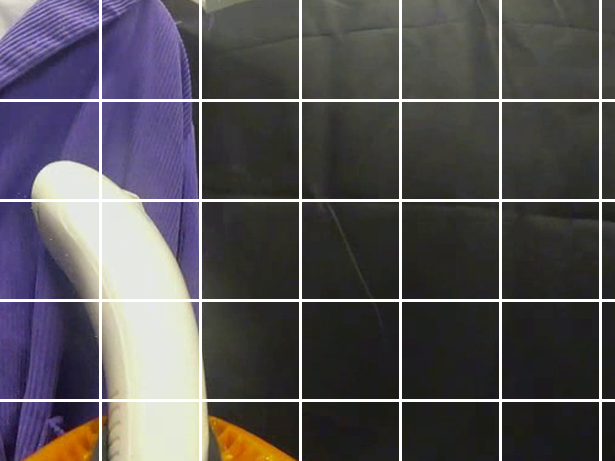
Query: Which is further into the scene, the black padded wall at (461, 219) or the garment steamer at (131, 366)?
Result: The black padded wall
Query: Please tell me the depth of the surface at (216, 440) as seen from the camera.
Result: 10.8 cm
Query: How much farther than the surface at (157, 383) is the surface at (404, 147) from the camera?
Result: 52.6 cm
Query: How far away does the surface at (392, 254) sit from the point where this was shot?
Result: 60.1 cm
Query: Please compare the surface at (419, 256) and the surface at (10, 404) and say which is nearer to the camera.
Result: The surface at (10, 404)
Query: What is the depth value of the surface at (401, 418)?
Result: 53.5 cm
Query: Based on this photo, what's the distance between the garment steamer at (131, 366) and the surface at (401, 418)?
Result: 55.4 cm
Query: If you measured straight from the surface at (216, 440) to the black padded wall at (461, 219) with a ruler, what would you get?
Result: 53.7 cm
